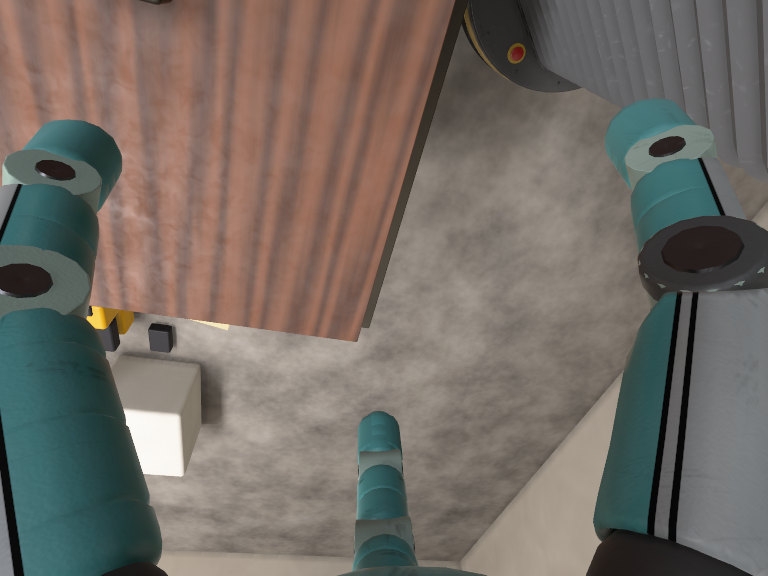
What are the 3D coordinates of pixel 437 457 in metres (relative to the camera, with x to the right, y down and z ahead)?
(0.349, 1.105, 2.743)

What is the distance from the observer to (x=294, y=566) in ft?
11.390

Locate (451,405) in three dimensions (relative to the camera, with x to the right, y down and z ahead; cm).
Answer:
(38.8, 67.5, 241.7)

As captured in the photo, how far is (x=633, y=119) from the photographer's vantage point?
0.101 meters

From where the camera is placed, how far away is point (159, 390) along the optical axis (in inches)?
75.40

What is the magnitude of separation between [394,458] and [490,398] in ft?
7.830

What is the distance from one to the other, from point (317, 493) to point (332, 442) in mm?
628

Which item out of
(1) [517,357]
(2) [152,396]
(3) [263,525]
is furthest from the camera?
(3) [263,525]

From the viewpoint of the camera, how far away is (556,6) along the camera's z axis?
0.851 metres

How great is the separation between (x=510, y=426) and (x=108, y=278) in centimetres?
237.7

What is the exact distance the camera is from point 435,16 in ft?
1.806

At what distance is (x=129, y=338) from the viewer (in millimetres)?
1973

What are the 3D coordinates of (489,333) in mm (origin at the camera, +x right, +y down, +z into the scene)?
(523, 225, 2084)

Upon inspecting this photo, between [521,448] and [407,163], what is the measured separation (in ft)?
8.387

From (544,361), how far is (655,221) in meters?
2.333

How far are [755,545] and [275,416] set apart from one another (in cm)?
253.6

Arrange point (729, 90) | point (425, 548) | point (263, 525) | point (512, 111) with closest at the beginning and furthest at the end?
1. point (729, 90)
2. point (512, 111)
3. point (263, 525)
4. point (425, 548)

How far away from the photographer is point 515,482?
9.837 feet

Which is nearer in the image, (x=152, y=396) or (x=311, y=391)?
(x=152, y=396)

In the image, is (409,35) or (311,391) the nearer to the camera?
(409,35)

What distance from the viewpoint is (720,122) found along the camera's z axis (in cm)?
53.4

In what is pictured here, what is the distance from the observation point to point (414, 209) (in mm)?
1649
